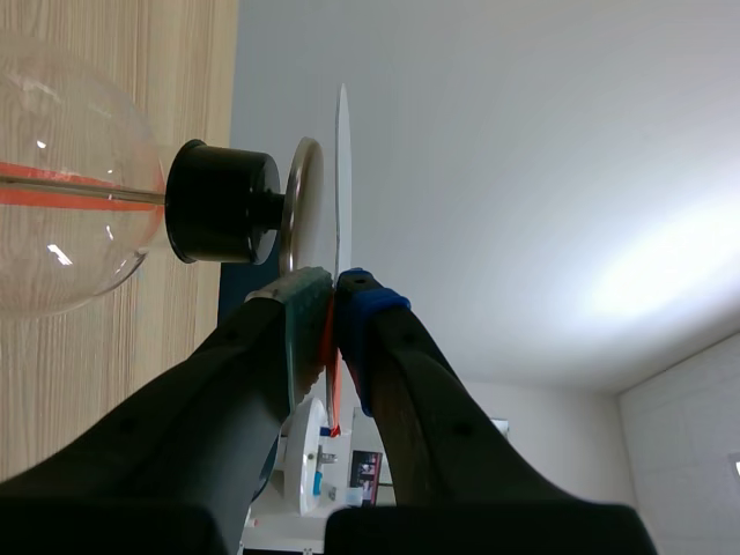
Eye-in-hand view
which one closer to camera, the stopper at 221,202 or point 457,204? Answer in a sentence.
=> The stopper at 221,202 is in front.
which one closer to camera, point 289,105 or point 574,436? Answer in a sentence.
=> Point 289,105 is in front.
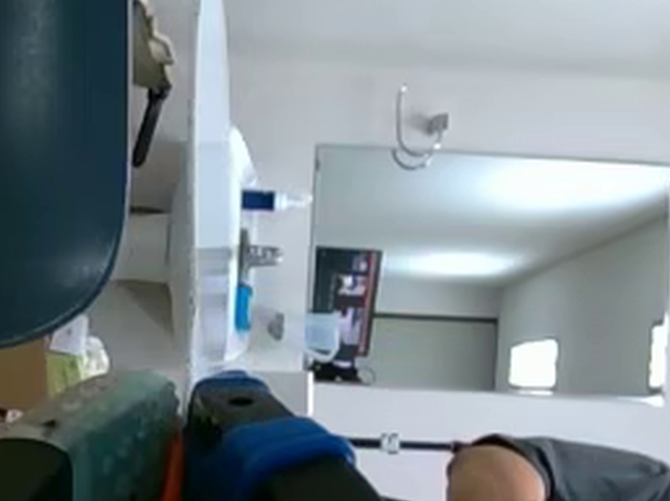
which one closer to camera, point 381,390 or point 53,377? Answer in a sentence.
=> Point 53,377 is in front.
